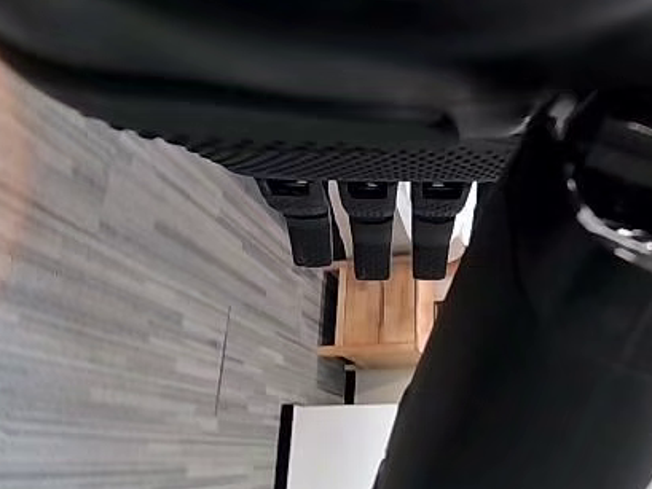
Along the camera's viewing axis, pixel column 565, row 351 is 6.0cm out.
Weighing pixel column 437, row 480 against pixel column 649, row 7 for camera distance, the nearer is pixel column 649, row 7.
In this image, the depth of pixel column 51, row 292 is roughly 104.8cm.
Pixel column 262, row 78 lies at roughly 5.9cm from the camera.
The distance between the lens and pixel column 206, row 139 is 7.9cm.
The camera depth at pixel column 553, row 477 is 6.6cm.
